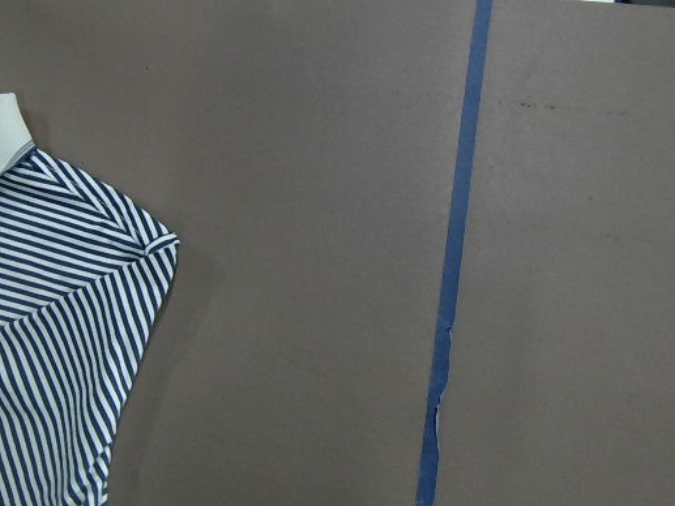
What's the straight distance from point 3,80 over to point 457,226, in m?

0.320

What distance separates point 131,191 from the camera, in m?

0.383

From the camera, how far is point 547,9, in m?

0.399

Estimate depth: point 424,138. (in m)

0.381

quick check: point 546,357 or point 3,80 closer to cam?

point 546,357

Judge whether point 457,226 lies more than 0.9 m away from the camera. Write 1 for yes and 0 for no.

0

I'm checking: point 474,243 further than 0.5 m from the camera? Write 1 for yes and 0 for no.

0

